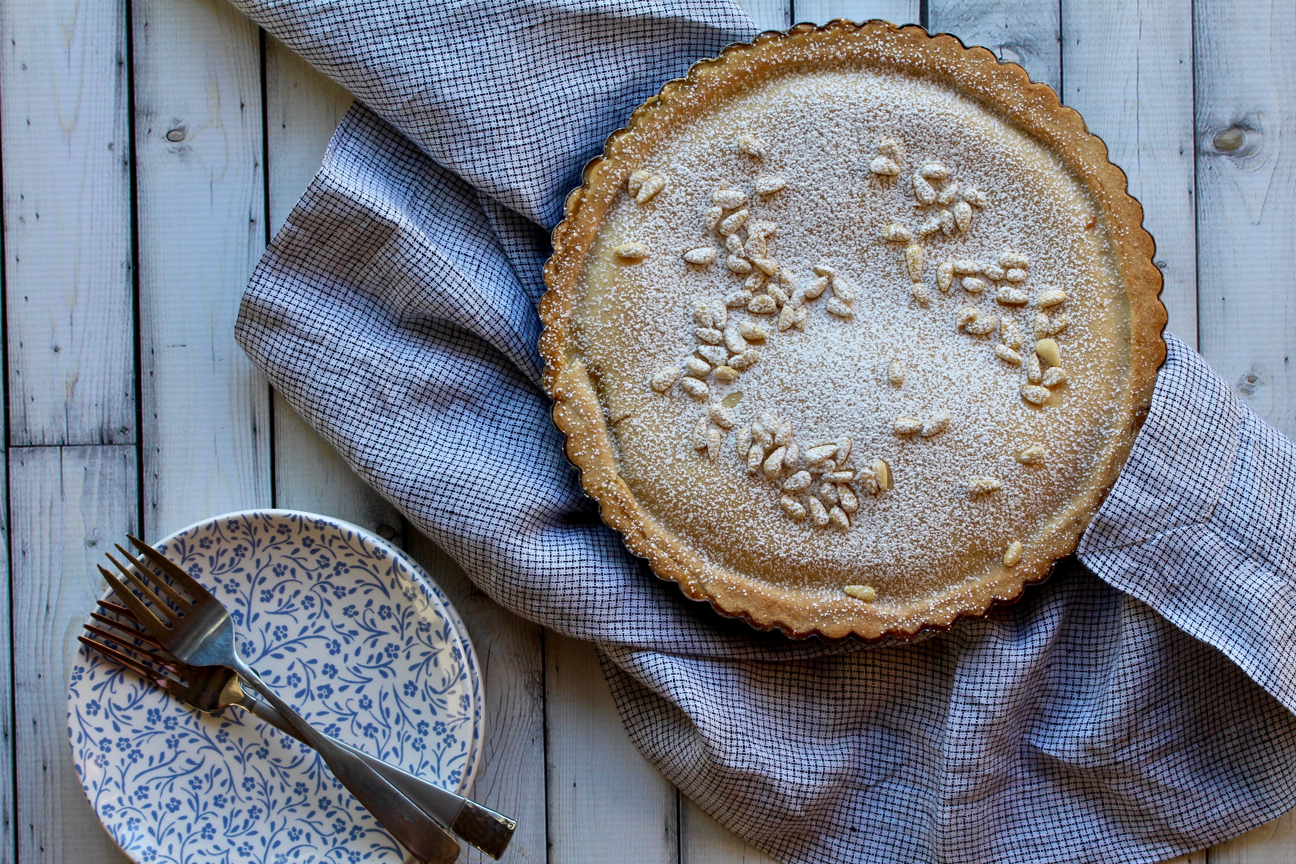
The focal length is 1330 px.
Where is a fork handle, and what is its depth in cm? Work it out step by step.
Pixel: (390, 773)
Endpoints: (243, 701), (471, 841)
Apparent span = sqrt((471 - 243)**2 + (841 - 701)**2) = 268 px
True span ~ 10.8 cm
Distance from the camera = focal length * true span / apparent span = 1330 * 10.8 / 268 = 53.6 cm
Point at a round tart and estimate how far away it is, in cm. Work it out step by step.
Pixel: (852, 332)
Endpoints: (603, 508), (1106, 150)
Apparent span = sqrt((1106 - 603)**2 + (508 - 150)**2) = 617 px
True span ~ 24.7 cm
Distance from the camera = focal length * true span / apparent span = 1330 * 24.7 / 617 = 53.2 cm
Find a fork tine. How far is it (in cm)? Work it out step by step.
Pixel: (140, 650)
Endpoints: (86, 626), (183, 671)
Apparent span = sqrt((183 - 86)**2 + (671 - 626)**2) = 107 px
True span ~ 4.4 cm
Distance from the camera = focal length * true span / apparent span = 1330 * 4.4 / 107 = 54.7 cm
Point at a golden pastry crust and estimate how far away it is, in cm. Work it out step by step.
Pixel: (722, 88)
Endpoints: (660, 575), (1018, 68)
Apparent span = sqrt((1018 - 660)**2 + (575 - 68)**2) = 621 px
True span ~ 24.9 cm
Distance from the camera = focal length * true span / apparent span = 1330 * 24.9 / 621 = 53.3 cm
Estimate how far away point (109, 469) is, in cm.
57.9
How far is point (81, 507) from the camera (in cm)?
57.8
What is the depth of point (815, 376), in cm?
53.1
